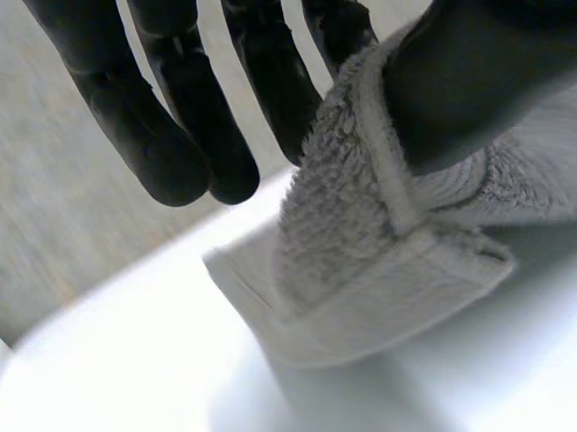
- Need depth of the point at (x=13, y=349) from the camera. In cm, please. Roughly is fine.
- The depth is 55 cm.
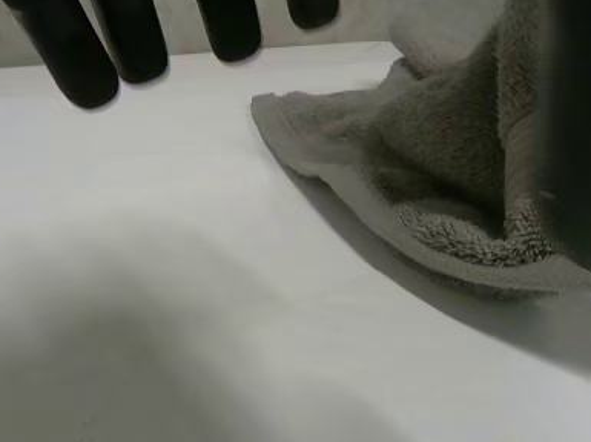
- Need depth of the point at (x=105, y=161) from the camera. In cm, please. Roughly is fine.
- The depth is 35 cm.
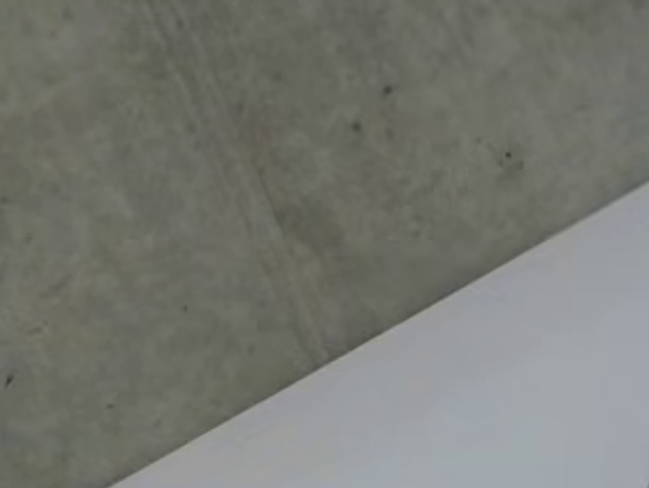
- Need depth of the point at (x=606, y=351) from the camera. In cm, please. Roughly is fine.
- The depth is 48 cm.
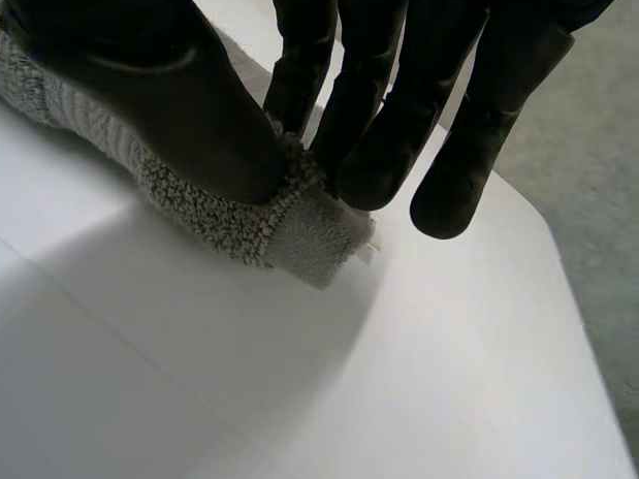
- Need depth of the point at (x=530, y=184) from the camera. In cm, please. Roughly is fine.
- The depth is 57 cm.
